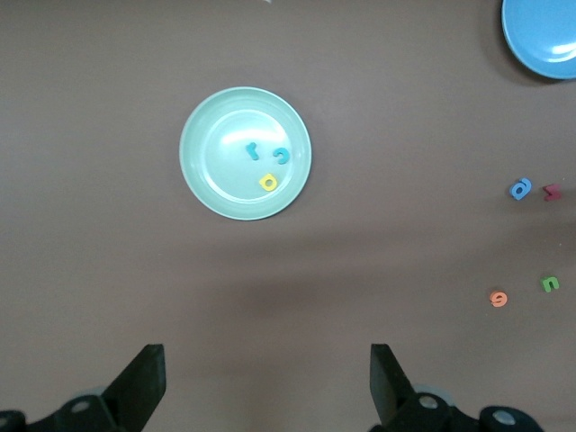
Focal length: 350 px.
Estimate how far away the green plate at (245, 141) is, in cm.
52.1
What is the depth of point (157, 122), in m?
0.540
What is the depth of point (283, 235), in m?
0.568
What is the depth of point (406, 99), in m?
0.536
